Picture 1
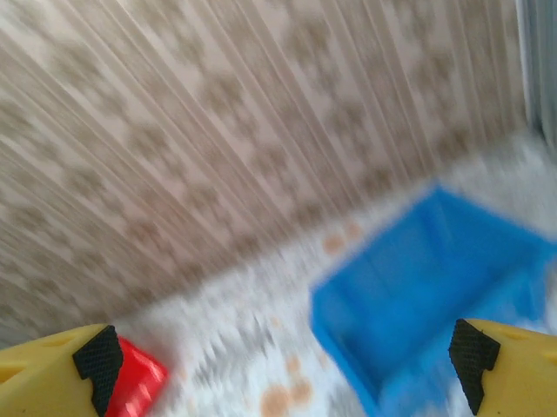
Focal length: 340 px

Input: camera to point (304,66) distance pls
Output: Approximately 47.8 cm
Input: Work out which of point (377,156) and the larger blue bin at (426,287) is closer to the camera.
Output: The larger blue bin at (426,287)
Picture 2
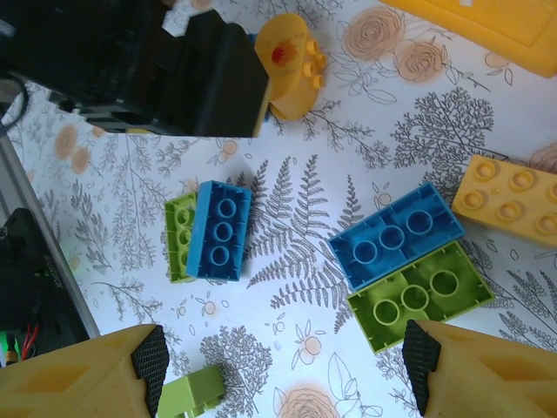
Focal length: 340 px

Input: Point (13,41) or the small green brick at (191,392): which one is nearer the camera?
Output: Point (13,41)
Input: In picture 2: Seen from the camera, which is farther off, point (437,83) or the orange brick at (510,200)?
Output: Point (437,83)
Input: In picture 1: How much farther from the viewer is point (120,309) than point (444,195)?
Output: Approximately 36.9 cm
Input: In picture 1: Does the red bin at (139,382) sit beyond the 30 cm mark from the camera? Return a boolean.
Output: True
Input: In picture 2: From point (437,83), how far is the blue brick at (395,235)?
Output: Approximately 9.9 cm
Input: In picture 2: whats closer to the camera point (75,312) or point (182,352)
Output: Point (182,352)
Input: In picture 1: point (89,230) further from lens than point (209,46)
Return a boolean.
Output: True
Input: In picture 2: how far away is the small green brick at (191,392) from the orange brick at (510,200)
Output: Approximately 20.5 cm
